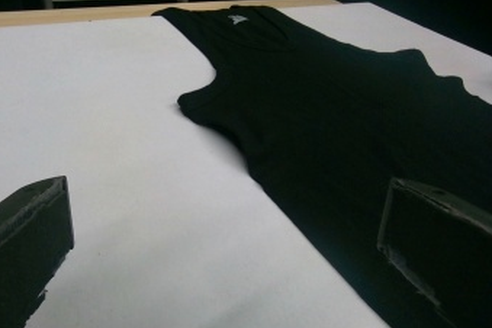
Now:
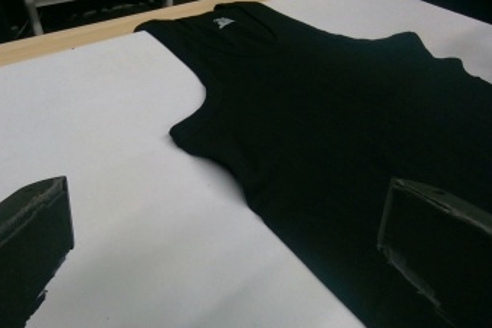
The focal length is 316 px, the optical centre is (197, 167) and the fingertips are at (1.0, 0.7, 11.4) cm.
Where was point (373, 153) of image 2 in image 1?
[374, 144]
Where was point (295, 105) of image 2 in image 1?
[301, 95]
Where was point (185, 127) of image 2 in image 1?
[194, 98]
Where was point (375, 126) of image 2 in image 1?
[376, 123]
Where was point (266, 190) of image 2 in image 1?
[268, 162]
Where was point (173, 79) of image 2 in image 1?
[184, 58]
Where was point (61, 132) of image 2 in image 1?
[70, 89]
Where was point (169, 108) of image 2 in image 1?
[178, 81]
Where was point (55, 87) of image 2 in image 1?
[69, 50]
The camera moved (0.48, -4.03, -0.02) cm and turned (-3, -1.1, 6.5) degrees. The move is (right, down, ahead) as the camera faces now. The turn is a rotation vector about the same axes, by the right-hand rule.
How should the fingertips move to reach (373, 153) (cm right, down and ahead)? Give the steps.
Match in image 1: (374, 144)
Lens distortion: small
Corrected for the turn = (374, 144) rotated by (3, 1.1, -6.5) degrees = (379, 106)
Shift in y = 106 − 153 = -47 px
Pixels from centre = 106 − 167 = -61 px
Depth = (focal length × move down − pixels from centre × move ahead) ÷ shift = (316 × (-4.03) − (-61) × (-0.02)) ÷ (-47) = (-1273.48 − 1.22) ÷ (-47) = -1274.7 ÷ (-47) = 27.1 cm
Right of the camera ≈ 15.3 cm
Down from the camera ≈ -1.2 cm
Offset = (right, down, depth) − fingertips = (15.3, -1.2, 27.1) − (1.0, 0.7, 11.4) = (14.3, -1.9, 15.7) cm
If I closed now, would that point be between the fingertips? no
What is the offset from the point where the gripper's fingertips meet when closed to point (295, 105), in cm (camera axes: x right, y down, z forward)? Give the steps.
Match in image 1: (301, 95)
Lens distortion: small
Corrected for the turn = (301, 95) rotated by (3, 1.1, -6.5) degrees = (299, 65)
Shift in y = 65 − 105 = -40 px
Pixels from centre = 65 − 167 = -102 px
Depth = (focal length × move down − pixels from centre × move ahead) ÷ shift = (316 × (-4.03) − (-102) × (-0.02)) ÷ (-40) = (-1273.48 − 2.04) ÷ (-40) = -1275.52 ÷ (-40) = 31.9 cm
Right of the camera = (x − centre x) × depth ÷ focal length = (295 − 197) × 31.9 ÷ 316 = 9.9 cm
Down from the camera = (y − centre y) × depth ÷ focal length = (105 − 167) × 31.9 ÷ 316 = -6.3 cm
Offset = (right, down, depth) − fingertips = (9.9, -6.3, 31.9) − (1.0, 0.7, 11.4) = (8.9, -7.0, 20.5) cm
If I closed now, would that point be between the fingertips? no
